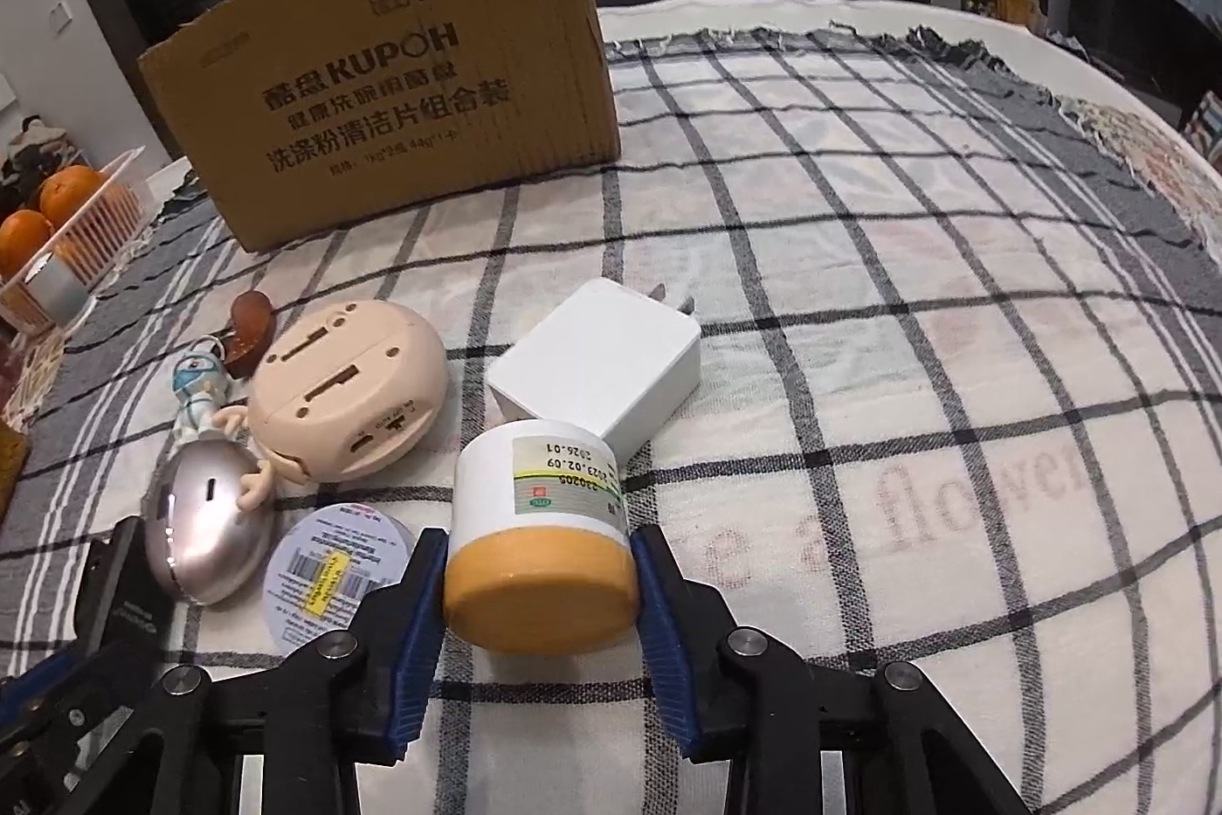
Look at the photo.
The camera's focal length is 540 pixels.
To reach the tan lid, the black-and-white checked cloth near (949,446) would have to move horizontally in the image, toward the left.
Carrying the black-and-white checked cloth near (949,446) to the box near (425,56) means a horizontal move to the left in the frame.
Relative to the box near (425,56), the tan lid in camera depth is closer.
